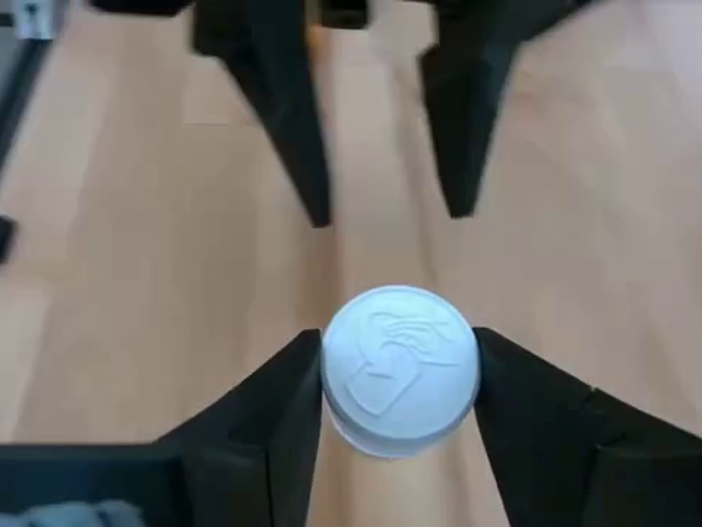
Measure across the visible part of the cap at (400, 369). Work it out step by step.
Physical size ≈ 3.5 cm
Opposite edges: (400, 286), (400, 457)
Size in the image = 457 - 286 = 171 px
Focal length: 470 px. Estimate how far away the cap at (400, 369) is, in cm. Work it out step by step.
Distance = focal length * physical size / size in the image = 470 * 3.5 / 171 = 9.6 cm
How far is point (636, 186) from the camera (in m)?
0.279
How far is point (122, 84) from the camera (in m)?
0.287
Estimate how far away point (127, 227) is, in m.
0.240
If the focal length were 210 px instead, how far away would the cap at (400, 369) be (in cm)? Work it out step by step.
Distance = focal length * physical size / size in the image = 210 * 3.5 / 171 = 4.3 cm
